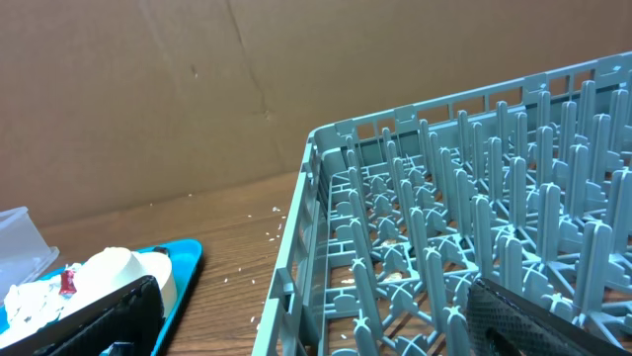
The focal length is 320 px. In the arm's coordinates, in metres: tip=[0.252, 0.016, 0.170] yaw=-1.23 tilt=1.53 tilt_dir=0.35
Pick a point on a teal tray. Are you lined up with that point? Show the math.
Teal tray: at (185, 248)
Going straight down, the gripper lands: below the image
Error right in the image ≈ -0.247 m
Error up in the image ≈ 0.304 m
Image right, in the arm's axes = (cos(yaw), sin(yaw)) = (cos(-1.23), sin(-1.23)) = (0.334, -0.942)
Image up, in the arm's axes = (-sin(yaw), cos(yaw)) = (0.942, 0.334)
Move = error right * image right + error up * image up = -0.247 * (0.334, -0.942) + 0.304 * (0.942, 0.334) = (0.204, 0.334) m
Goal = tip + move = (0.252, 0.016) + (0.204, 0.334) = (0.456, 0.350) m
Length of the move = sqrt(0.204^2 + 0.334^2) = 0.391 m
Lined up (within 0.02 m)? 0.391 >= 0.02, so no
